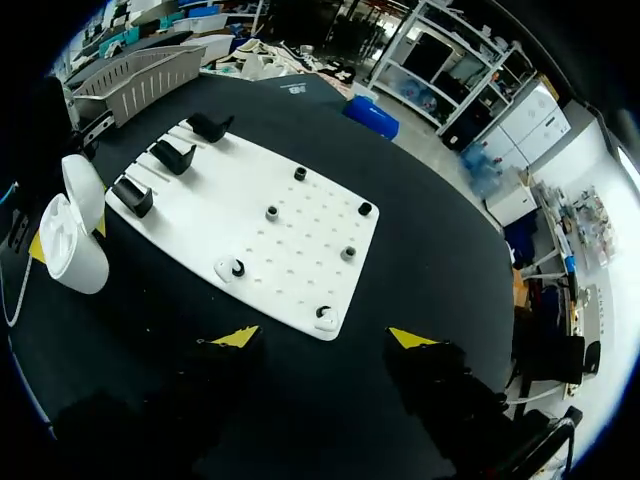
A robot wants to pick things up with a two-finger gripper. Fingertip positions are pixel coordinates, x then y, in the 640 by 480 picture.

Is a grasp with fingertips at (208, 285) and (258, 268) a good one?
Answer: Yes

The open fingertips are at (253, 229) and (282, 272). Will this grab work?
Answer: No

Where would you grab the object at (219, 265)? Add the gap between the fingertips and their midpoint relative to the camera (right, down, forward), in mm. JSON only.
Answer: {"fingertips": [[218, 258], [249, 289]], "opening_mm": 36, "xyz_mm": [-72, 18, 155]}

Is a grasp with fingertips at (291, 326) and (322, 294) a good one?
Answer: No

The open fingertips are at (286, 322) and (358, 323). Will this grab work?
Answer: Yes

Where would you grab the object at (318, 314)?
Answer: [[302, 316], [345, 320]]

